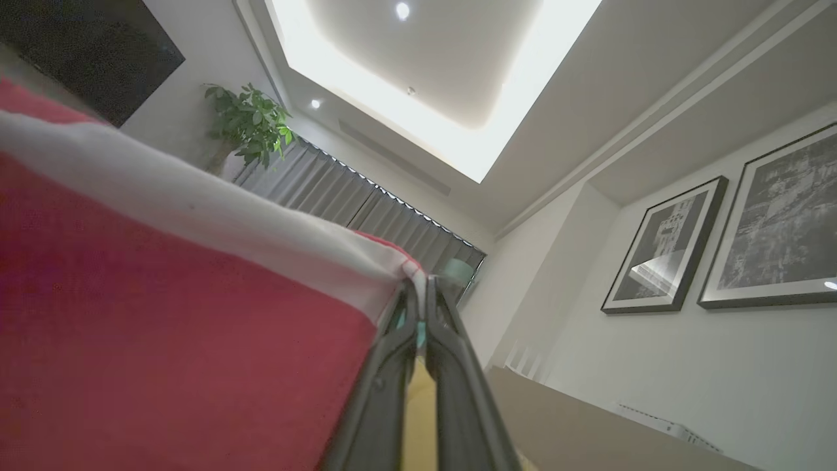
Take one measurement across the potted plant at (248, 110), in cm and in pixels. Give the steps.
Real size ≈ 73.9 cm
Opposite edges: (248, 83), (250, 162)
Size in the image = sqrt((250 - 248)^2 + (162 - 83)^2) = 79 px
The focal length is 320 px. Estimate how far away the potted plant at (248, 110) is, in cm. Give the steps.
Distance from the camera = focal length * real size / size in the image = 320 * 73.9 / 79 = 299.3 cm
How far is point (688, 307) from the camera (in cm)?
108.5
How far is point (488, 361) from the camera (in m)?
1.728
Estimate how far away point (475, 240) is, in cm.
381.7
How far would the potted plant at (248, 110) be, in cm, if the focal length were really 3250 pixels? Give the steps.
Distance from the camera = focal length * real size / size in the image = 3250 * 73.9 / 79 = 3040.2 cm
